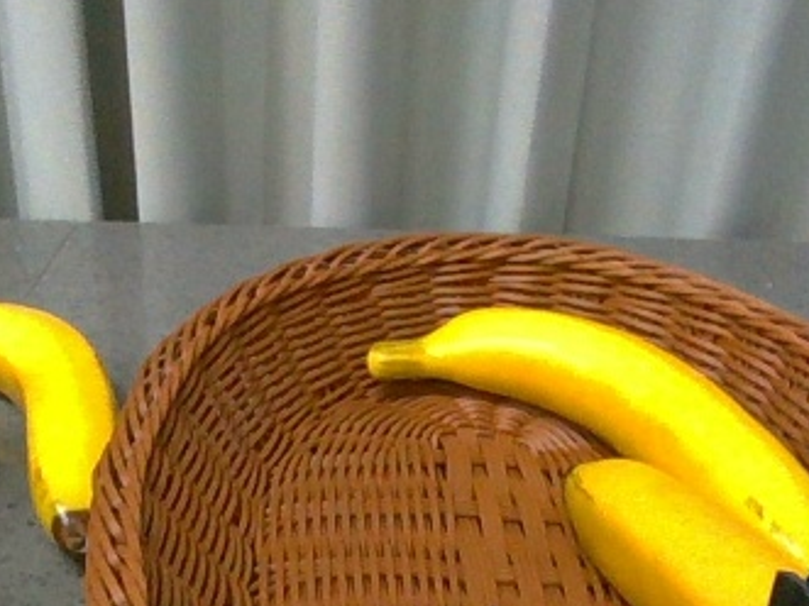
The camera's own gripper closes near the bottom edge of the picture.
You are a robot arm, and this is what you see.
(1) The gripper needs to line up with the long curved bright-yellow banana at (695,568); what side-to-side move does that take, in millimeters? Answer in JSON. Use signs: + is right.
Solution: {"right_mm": 114}
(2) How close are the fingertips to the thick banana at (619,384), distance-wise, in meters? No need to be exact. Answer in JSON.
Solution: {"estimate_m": 0.29}
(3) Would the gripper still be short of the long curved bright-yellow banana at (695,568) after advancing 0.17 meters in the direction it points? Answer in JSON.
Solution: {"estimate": false}
